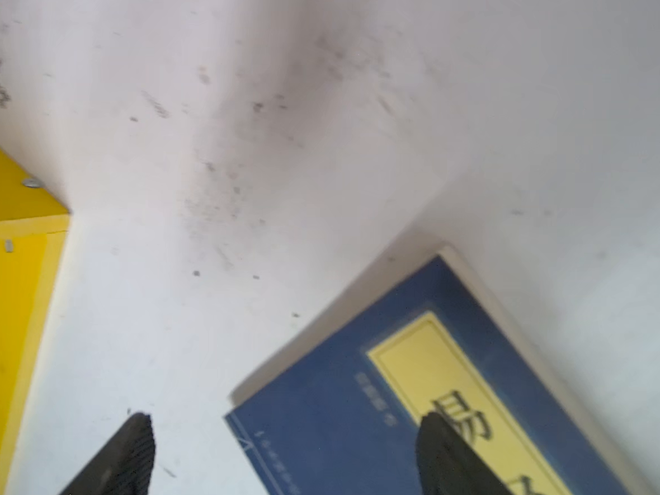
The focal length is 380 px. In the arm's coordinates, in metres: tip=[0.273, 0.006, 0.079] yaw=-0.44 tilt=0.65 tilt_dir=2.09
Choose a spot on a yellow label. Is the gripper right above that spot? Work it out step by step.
Yellow label: at (432, 376)
Where the gripper would land: (358, 347)
Error right in the image ~ 0.026 m
Error up in the image ~ -0.003 m
Image right, in the arm's axes = (cos(yaw), sin(yaw)) = (cos(-0.44), sin(-0.44)) = (0.905, -0.426)
Image up, in the arm's axes = (-sin(yaw), cos(yaw)) = (0.426, 0.905)
Move = error right * image right + error up * image up = 0.026 * (0.905, -0.426) + (-0.003) * (0.426, 0.905) = (0.022, -0.014) m
Goal = tip + move = (0.273, 0.006) + (0.022, -0.014) = (0.295, -0.008) m
Length of the move = sqrt(0.022**2 + (-0.014)**2) = 0.026 m
Lined up (within 0.02 m)? 0.026 >= 0.02, so no
